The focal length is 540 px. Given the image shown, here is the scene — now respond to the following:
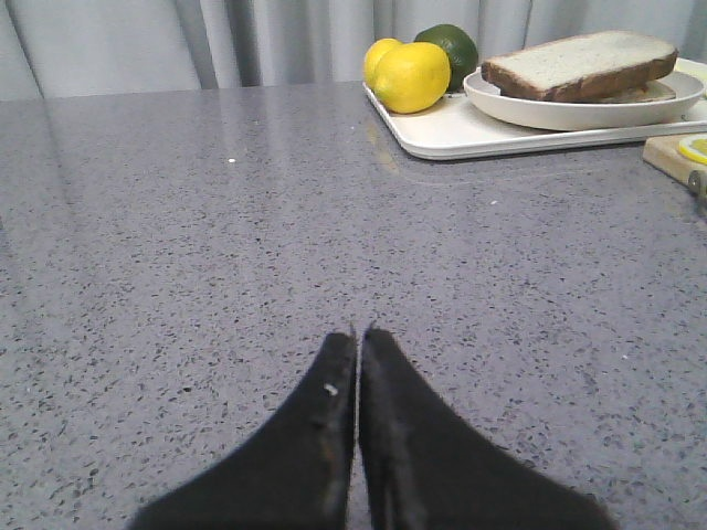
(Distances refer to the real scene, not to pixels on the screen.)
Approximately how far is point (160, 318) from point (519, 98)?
34.1 centimetres

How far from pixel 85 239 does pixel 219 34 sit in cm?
41.6

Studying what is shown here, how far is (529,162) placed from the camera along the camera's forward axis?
0.403 metres

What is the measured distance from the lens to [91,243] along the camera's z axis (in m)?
0.322

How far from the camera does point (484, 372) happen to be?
0.207m

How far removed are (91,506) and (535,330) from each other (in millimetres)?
172

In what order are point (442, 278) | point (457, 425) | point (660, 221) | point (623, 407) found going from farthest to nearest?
point (660, 221) > point (442, 278) > point (623, 407) > point (457, 425)

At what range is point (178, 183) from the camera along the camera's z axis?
0.402m

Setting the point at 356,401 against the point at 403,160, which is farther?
the point at 403,160

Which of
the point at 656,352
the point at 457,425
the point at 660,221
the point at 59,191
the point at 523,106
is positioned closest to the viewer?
the point at 457,425

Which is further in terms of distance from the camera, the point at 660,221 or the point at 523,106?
the point at 523,106

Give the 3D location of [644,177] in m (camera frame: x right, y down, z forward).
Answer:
(0.196, -0.043, 0.368)

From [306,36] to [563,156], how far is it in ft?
1.362

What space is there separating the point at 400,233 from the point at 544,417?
14.4 centimetres

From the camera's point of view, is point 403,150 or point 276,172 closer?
point 276,172

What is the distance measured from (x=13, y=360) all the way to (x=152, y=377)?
66mm

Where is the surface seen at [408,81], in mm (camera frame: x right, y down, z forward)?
(49, -146, 497)

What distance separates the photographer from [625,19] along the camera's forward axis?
2.402ft

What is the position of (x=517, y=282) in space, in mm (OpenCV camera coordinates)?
(77, 20, 257)

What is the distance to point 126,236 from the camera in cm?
32.7

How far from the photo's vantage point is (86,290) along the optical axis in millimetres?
276

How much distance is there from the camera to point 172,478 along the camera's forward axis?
173 millimetres

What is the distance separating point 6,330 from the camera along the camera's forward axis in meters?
0.249
